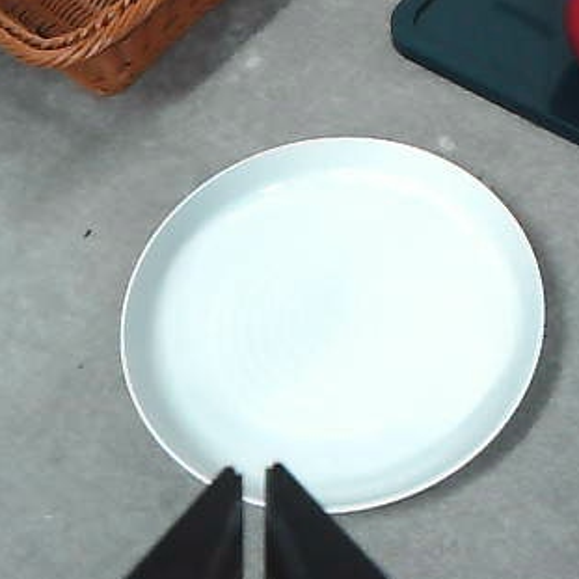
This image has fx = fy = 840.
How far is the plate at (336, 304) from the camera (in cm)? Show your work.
Physical size ≈ 18.4 cm
Edges: (121, 324), (542, 324)
Apparent size = 542 - 121 = 421 px
Distance = focal length · physical size / apparent size = 840 · 18.4 / 421 = 36.7 cm
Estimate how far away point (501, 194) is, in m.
0.398
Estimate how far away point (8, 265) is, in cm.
44.0
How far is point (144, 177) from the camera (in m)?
0.450
